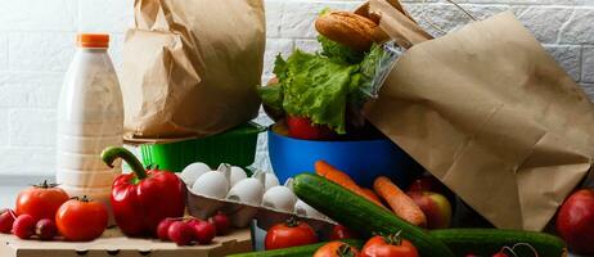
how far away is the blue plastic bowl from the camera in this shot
6.5 ft
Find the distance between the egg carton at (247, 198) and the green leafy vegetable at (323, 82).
0.7 ft
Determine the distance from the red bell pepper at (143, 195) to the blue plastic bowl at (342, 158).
1.0 ft
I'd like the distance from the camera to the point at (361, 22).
6.4 ft
